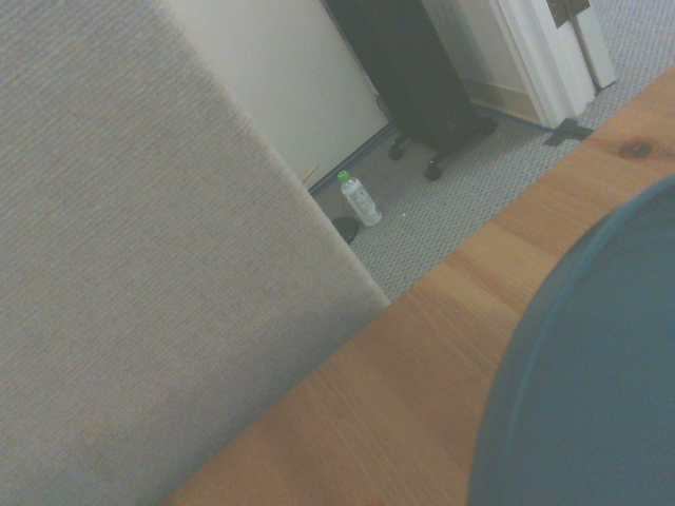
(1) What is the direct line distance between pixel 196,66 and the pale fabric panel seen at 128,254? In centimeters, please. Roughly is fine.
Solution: Roughly 13 cm.
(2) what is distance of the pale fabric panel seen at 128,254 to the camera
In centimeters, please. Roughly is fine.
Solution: Looks like 42 cm.
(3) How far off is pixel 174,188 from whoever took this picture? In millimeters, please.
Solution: The depth is 416 mm.
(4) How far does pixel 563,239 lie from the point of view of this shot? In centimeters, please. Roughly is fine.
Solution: 44 cm or so.
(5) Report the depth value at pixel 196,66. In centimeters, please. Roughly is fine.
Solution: Roughly 40 cm from the viewpoint.
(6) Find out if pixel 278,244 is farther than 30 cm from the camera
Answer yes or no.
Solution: yes
